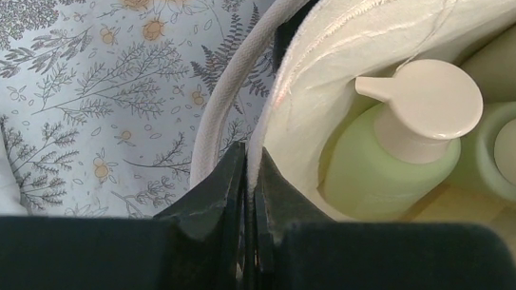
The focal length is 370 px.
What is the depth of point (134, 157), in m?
0.36
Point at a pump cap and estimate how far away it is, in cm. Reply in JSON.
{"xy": [433, 101], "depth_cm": 19.0}
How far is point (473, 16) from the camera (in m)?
0.17
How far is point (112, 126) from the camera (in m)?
0.36
